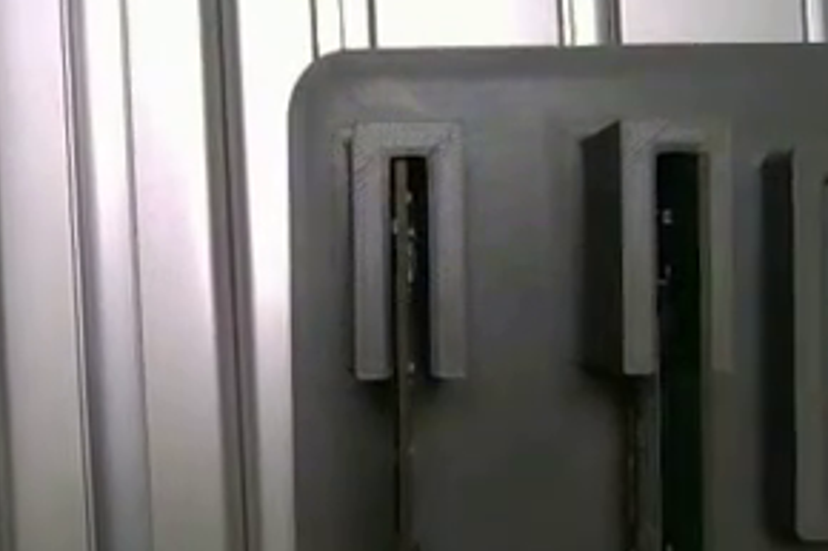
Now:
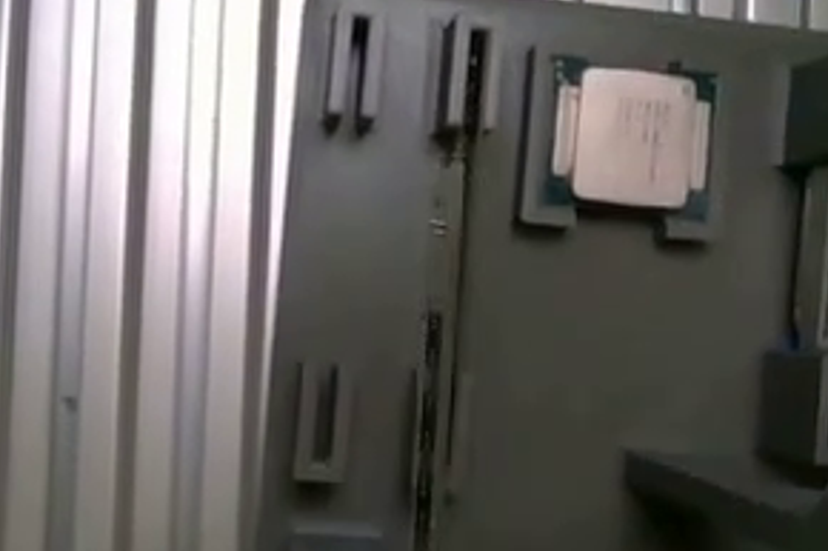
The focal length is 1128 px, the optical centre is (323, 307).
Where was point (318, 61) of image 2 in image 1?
[329, 233]
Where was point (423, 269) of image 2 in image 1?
out of view
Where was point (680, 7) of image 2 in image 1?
out of view
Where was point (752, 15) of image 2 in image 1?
out of view
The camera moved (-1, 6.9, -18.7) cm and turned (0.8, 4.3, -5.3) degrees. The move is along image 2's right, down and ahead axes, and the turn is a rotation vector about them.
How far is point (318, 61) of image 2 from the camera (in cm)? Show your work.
Match in image 1: (329, 233)
Lens distortion: small
With the camera's turn undone = (329, 233) rotated by (-0.8, -4.3, 5.3) degrees = (250, 246)
Disparity in y = 246 - 61 = 185 px
Pixels from centre = 246 - 307 = -61 px
Depth = (focal length × move down - pixels from centre × move ahead) / disparity = (1128 × 6.9 - (-61) × (-18.7)) / 185 = (7783.2 - 1140.7) / 185 = 6642.5 / 185 = 35.9 cm
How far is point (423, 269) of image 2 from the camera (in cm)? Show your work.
Match in image 1: out of view, so can't triangulate
Depth ≈ 36.3 cm
